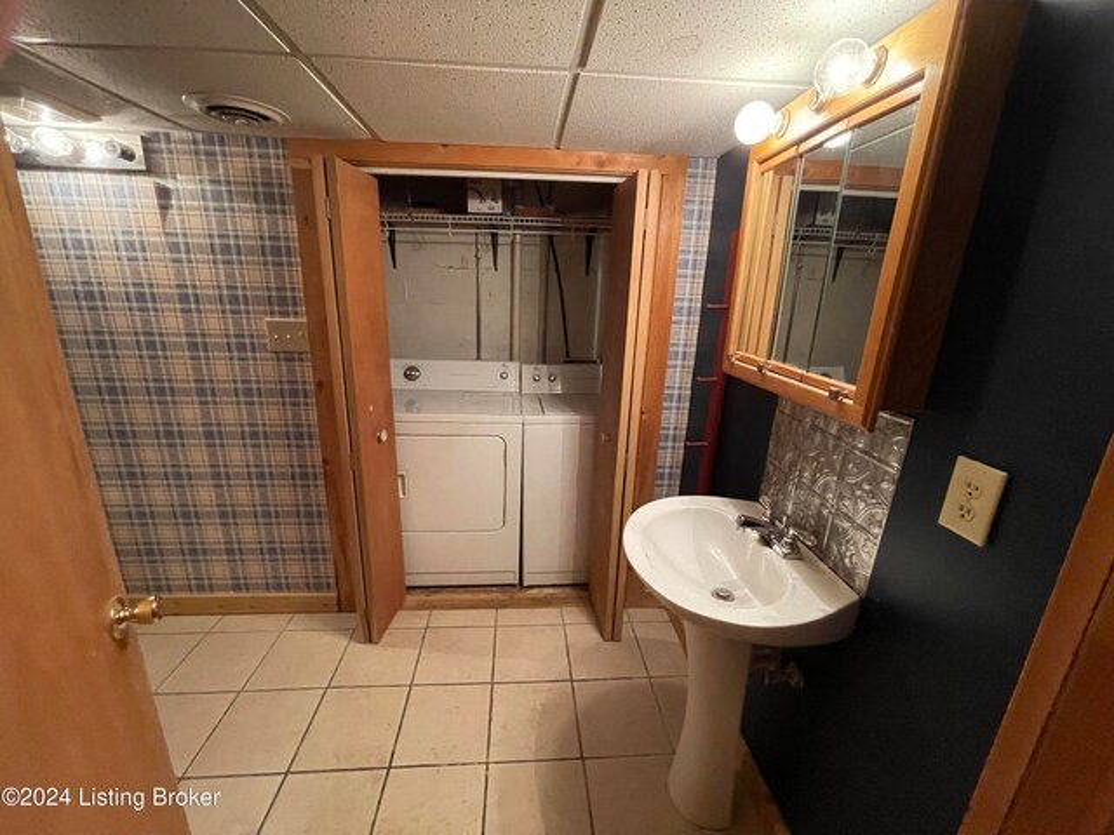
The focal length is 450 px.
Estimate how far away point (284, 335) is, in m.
1.81
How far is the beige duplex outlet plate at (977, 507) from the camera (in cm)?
76.1
